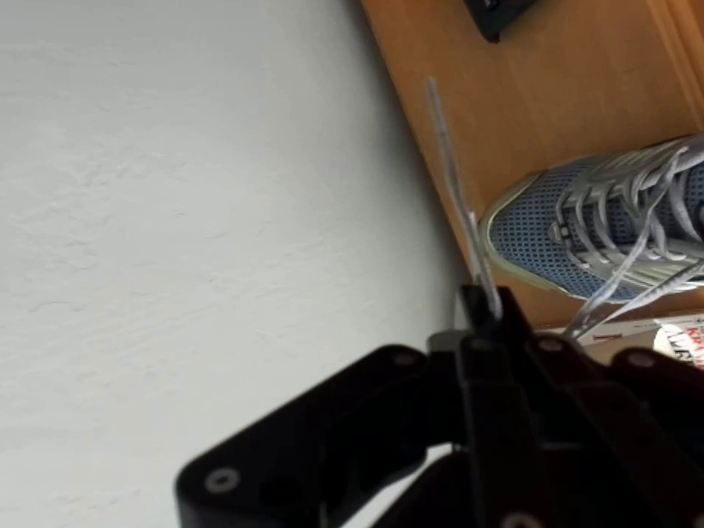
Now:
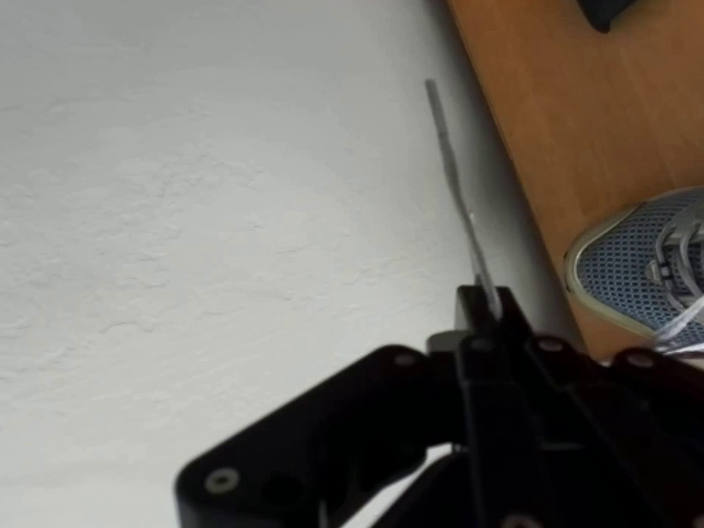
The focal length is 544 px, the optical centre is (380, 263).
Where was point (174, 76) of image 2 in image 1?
[98, 72]
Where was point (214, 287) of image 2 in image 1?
[141, 269]
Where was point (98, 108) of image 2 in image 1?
[24, 101]
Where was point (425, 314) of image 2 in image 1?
[343, 294]
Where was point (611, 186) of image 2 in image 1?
[505, 178]
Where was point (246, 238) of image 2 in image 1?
[171, 225]
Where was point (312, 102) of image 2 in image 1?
[234, 98]
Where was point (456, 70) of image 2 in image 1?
[372, 71]
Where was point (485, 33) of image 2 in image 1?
[396, 37]
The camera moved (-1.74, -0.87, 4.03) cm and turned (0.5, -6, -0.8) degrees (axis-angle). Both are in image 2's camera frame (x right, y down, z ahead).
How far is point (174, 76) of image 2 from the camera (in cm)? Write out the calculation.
In image 1: (98, 72)
Lens distortion: small
With the camera's turn undone = (98, 72) rotated by (-0.5, 6, 0.8) degrees = (170, 83)
Shift in y = 83 − 76 = 7 px, too small to triangulate
Depth by eye ≈ 34.3 cm
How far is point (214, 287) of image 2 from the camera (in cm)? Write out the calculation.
In image 1: (141, 269)
Lens distortion: small
With the camera's turn undone = (141, 269) rotated by (-0.5, 6, 0.8) degrees = (206, 271)
Shift in y = 271 − 287 = -16 px
Pixels from centre = 271 − 263 = 8 px
Depth = (focal length × move down − pixels from centre × move ahead) ÷ shift = (544 × (-0.87) − 8 × 4.03) ÷ (-16) = (-473.28 − 32.24) ÷ (-16) = -505.52 ÷ (-16) = 31.6 cm
